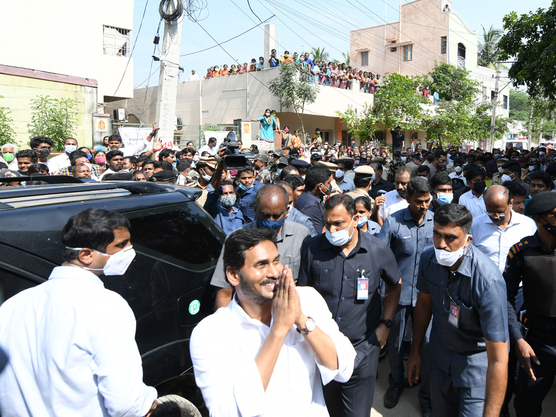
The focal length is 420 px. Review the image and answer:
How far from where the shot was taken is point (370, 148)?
1864 centimetres

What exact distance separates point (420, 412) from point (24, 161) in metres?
6.16

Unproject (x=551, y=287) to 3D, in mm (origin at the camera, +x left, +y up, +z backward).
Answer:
(-1906, -548, -2963)

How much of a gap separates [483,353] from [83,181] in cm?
331

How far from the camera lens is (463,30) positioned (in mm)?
37094

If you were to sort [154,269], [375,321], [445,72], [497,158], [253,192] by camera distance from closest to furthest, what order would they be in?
[154,269] → [375,321] → [253,192] → [497,158] → [445,72]

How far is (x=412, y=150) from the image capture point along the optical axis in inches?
755

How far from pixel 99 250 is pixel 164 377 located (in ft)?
3.23

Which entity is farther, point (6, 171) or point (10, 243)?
point (6, 171)

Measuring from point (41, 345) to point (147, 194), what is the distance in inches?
54.5

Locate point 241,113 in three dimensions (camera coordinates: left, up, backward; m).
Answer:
(1.93, 4.99, -22.27)

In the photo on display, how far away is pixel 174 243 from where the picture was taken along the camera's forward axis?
2854 millimetres

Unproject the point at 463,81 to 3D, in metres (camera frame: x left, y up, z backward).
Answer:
(-13.29, 9.11, -30.41)

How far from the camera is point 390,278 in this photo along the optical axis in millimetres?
3123

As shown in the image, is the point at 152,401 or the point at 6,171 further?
the point at 6,171

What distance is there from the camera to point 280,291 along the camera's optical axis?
1784mm

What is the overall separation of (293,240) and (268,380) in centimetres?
167

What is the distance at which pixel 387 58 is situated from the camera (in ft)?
125

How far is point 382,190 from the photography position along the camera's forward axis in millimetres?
6539

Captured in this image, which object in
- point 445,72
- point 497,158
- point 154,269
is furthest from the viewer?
point 445,72

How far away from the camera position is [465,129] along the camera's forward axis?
77.6 ft

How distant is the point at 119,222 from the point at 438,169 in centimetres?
854

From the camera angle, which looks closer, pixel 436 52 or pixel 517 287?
pixel 517 287
